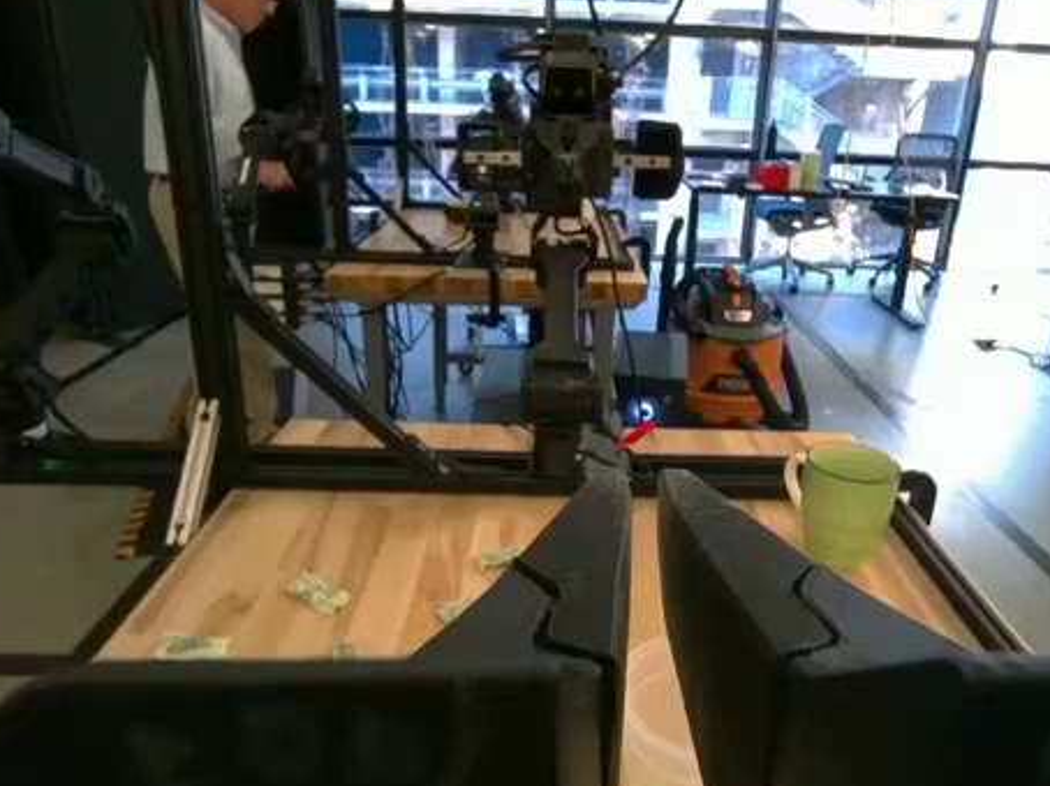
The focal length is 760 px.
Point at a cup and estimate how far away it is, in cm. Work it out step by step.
Position in the image: (847, 488)
Opposite edges: (832, 444), (867, 556)
Apparent span = sqrt((867 - 832)^2 + (556 - 444)^2) = 117 px
True span ≈ 11.1 cm
Distance from the camera = focal length * true span / apparent span = 760 * 11.1 / 117 = 72.1 cm
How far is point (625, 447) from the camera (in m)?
0.918
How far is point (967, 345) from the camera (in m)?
4.189
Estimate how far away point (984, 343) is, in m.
4.197
